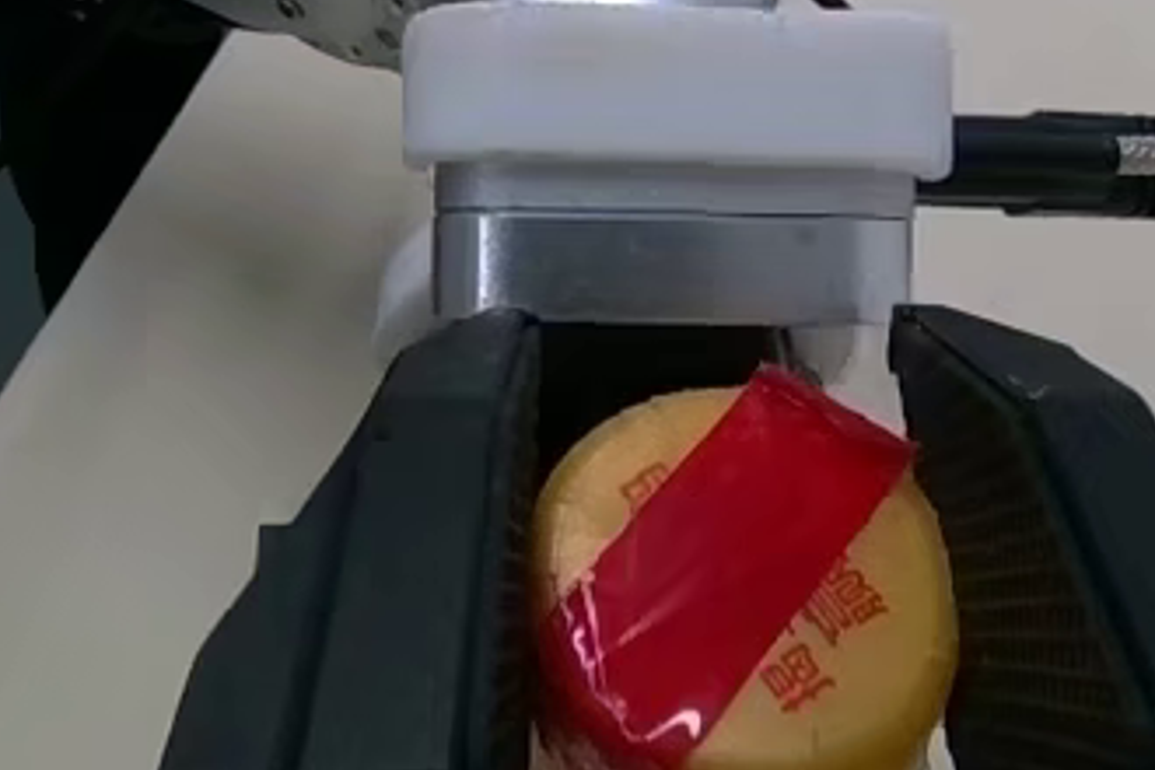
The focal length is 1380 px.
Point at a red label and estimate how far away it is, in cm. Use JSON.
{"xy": [677, 617], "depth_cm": 8.5}
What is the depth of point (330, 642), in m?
0.06
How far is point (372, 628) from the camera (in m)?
0.06
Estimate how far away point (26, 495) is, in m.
0.33
